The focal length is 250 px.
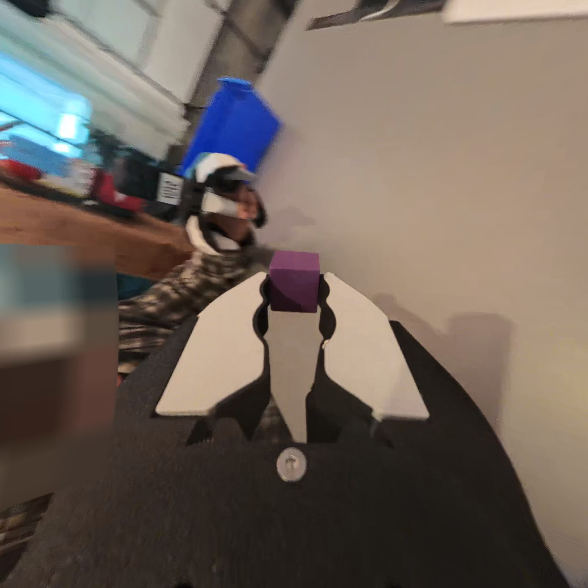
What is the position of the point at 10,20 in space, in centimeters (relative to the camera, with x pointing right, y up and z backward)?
(-320.2, 308.5, -278.4)

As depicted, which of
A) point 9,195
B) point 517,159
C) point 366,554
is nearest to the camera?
point 366,554

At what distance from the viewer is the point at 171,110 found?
12.888 feet

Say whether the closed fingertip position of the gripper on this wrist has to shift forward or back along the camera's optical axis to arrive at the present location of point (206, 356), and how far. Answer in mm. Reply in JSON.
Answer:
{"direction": "back", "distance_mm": 66}

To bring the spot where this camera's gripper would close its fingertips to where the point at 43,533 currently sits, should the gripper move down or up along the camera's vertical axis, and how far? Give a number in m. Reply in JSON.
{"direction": "down", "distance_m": 0.052}

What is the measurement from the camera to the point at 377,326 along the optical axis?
91 mm

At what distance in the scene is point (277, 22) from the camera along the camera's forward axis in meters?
2.460

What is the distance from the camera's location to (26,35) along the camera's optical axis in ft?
9.502

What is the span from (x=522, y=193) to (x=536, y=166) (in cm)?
2.7

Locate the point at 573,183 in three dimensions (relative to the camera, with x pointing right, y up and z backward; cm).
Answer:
(24.3, 9.6, -21.4)

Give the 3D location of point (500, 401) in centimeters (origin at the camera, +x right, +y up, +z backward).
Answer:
(18.4, -9.5, -22.0)

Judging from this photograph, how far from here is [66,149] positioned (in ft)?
11.881

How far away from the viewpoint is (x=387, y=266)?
1.044 ft

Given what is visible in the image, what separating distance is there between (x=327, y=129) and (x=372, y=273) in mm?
305

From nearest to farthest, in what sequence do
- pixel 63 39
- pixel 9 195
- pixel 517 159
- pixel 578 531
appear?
pixel 578 531 → pixel 517 159 → pixel 9 195 → pixel 63 39

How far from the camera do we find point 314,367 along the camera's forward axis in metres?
0.365

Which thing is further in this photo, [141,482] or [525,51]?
[525,51]

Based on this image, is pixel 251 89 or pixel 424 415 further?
pixel 251 89

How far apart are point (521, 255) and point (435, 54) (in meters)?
0.305

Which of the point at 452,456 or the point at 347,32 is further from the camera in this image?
the point at 347,32

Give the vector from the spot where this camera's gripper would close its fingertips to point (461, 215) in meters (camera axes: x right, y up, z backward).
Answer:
(0.184, 0.077, -0.127)

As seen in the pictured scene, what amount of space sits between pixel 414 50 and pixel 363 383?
49.9cm

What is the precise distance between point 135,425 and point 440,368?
0.277ft

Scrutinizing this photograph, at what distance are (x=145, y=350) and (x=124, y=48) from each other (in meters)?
5.143

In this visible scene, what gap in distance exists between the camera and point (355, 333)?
8.7 centimetres

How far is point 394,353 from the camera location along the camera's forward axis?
8.0 cm

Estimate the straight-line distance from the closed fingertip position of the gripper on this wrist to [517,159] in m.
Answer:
0.275
